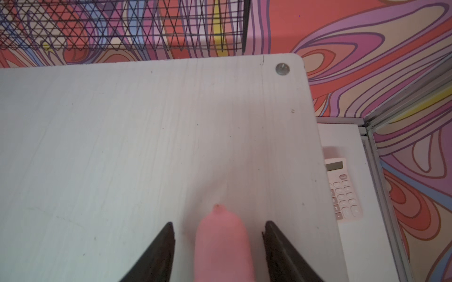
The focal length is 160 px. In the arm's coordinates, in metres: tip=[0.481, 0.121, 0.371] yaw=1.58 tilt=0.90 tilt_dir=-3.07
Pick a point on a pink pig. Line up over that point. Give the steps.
Pink pig: pixel (223, 260)
Going straight down, the gripper lands at: (219, 230)
Gap right in the picture ≈ 0.003 m
Gap up in the picture ≈ -0.010 m
Picture right, in the arm's axes = (cos(yaw), sin(yaw)) = (cos(1.58), sin(1.58)) = (-0.009, 1.000)
Picture up, in the arm's axes = (-sin(yaw), cos(yaw)) = (-1.000, -0.009)
Move = gap right × picture right + gap up × picture up = 0.003 × (-0.009, 1.000) + (-0.010) × (-1.000, -0.009) = (0.010, 0.003) m
New position = tip + move = (0.481, 0.121) + (0.010, 0.003) = (0.491, 0.124) m
Distance to move = √(0.010² + 0.003²) = 0.010 m
Lined up before moving (within 0.02 m)? 0.010 < 0.02, so yes
